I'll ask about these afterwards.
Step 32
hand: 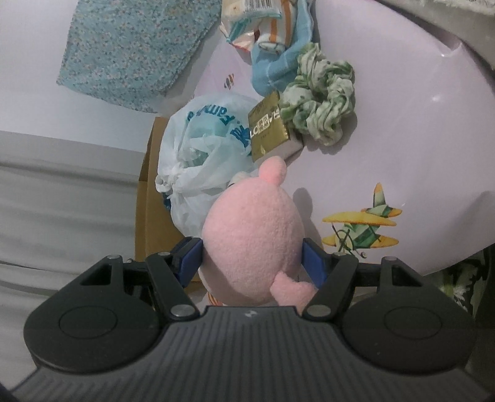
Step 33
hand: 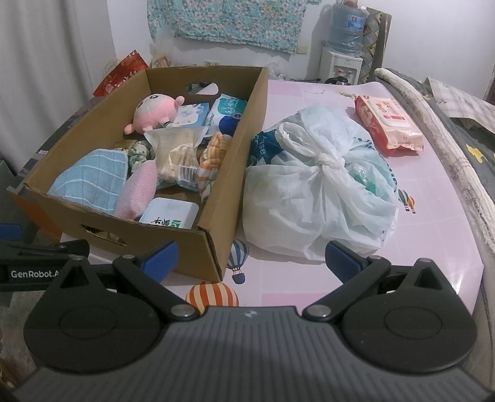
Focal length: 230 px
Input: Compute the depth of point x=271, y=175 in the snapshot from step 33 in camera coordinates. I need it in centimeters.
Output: 26.3
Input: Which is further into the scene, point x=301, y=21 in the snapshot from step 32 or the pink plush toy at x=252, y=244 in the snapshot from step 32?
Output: point x=301, y=21 in the snapshot from step 32
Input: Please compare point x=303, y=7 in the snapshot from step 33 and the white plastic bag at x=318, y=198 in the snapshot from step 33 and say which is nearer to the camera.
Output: white plastic bag at x=318, y=198 in the snapshot from step 33
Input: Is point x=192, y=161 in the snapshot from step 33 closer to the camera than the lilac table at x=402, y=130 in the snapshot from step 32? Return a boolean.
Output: false
